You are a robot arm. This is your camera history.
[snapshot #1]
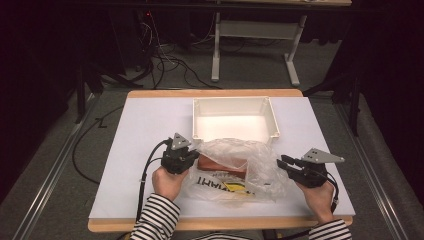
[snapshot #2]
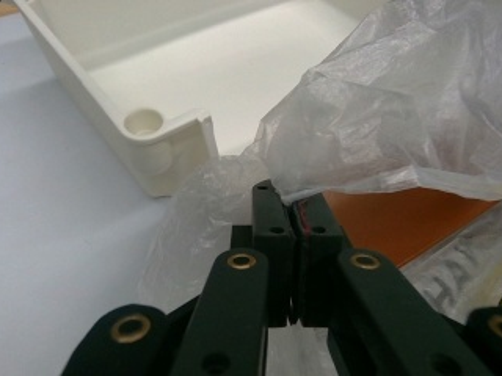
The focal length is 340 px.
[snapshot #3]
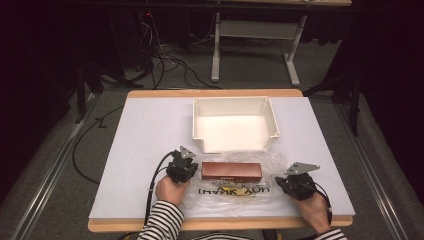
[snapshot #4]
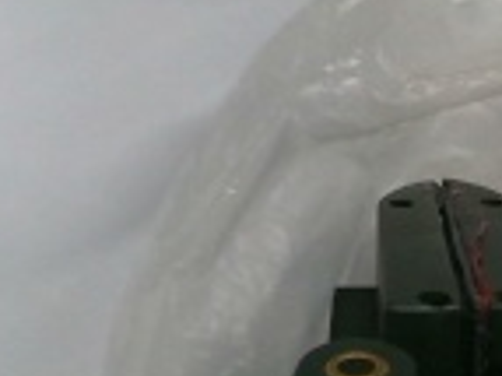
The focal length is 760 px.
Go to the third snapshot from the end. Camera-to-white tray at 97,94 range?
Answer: 5.8 inches.
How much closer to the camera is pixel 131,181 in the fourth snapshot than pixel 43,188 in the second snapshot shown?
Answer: 3.4 inches.
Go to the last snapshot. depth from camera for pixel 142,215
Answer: 4.7 inches.
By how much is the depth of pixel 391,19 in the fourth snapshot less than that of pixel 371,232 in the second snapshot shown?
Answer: 1.6 inches.
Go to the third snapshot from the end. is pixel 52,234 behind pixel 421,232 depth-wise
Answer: Yes.
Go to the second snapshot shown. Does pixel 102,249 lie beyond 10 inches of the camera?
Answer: No.
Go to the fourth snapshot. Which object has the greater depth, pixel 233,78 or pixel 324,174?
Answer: Pixel 233,78.
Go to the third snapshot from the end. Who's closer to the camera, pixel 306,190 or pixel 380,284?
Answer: Pixel 380,284.
